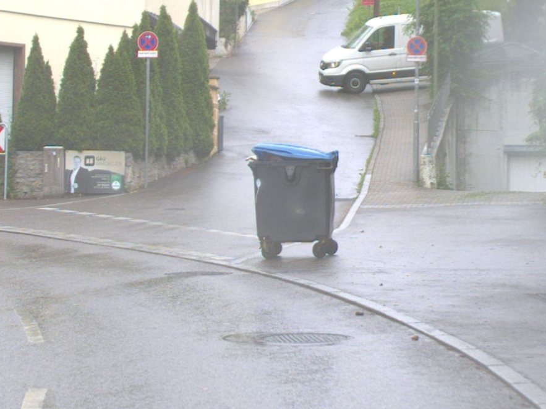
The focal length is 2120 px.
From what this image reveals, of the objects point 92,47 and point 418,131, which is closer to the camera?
point 92,47

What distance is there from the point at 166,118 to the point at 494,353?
27.7 meters

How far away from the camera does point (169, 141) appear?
4276 centimetres

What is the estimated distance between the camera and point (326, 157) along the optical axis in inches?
1012

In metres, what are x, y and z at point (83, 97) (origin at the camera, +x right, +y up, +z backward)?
(-3.76, 2.11, -42.20)

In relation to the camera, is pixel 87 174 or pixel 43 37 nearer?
pixel 87 174

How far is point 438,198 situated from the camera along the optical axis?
39.5 meters

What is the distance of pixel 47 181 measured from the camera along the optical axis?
42276 mm

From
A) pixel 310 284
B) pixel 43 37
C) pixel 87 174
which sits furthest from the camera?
pixel 43 37

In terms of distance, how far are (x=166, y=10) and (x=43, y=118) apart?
143 inches

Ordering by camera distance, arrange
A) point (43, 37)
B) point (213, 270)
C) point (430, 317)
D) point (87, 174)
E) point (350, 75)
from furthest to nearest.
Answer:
1. point (350, 75)
2. point (43, 37)
3. point (87, 174)
4. point (213, 270)
5. point (430, 317)

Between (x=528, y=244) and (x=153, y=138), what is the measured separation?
51.1 feet

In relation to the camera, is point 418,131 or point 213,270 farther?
point 418,131

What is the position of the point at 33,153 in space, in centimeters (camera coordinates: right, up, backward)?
(-477, 101, -4235)

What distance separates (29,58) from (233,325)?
28.8 meters

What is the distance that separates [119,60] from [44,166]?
20.1 ft

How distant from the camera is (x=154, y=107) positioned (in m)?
42.4

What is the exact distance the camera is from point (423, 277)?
74.2ft

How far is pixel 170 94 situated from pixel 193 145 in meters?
1.47

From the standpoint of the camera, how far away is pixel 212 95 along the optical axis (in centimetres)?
4638

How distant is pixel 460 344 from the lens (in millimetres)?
16171

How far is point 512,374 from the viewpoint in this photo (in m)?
14.2

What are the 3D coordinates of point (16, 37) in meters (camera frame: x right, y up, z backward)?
(-5.49, 3.56, -45.47)
